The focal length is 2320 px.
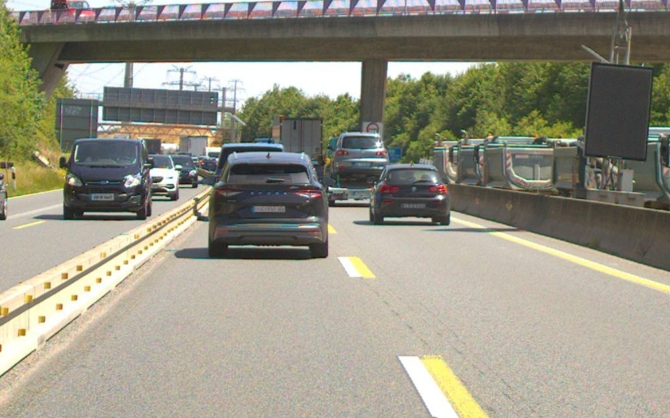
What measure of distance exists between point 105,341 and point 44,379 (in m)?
3.26

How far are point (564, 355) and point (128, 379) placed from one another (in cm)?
409

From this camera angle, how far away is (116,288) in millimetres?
23678

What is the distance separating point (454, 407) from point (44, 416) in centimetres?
253

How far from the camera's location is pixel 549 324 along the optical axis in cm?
2145

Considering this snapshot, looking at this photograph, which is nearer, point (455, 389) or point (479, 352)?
point (455, 389)

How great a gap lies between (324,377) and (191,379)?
0.96 m

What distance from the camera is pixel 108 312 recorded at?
21935 millimetres

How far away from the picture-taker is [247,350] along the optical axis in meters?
18.0

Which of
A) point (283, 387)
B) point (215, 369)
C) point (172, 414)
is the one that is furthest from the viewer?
point (215, 369)

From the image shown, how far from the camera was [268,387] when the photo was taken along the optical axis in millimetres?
15270

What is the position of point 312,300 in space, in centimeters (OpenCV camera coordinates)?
(-24, 96, 2456)

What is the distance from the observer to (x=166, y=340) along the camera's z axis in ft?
62.0

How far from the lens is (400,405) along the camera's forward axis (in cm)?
1427

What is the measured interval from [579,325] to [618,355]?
10.9ft

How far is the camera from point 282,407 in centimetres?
1407

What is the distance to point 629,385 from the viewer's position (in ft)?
51.4

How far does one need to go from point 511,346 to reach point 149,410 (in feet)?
18.6

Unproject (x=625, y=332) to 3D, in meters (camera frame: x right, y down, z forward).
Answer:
(2.56, 1.08, 20.42)

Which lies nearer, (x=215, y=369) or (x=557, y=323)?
(x=215, y=369)

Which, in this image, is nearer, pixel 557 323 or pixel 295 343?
pixel 295 343

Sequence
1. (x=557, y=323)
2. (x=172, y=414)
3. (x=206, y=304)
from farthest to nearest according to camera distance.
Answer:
(x=206, y=304) > (x=557, y=323) > (x=172, y=414)

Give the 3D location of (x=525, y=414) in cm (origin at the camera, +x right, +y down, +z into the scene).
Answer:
(113, 121, 1374)
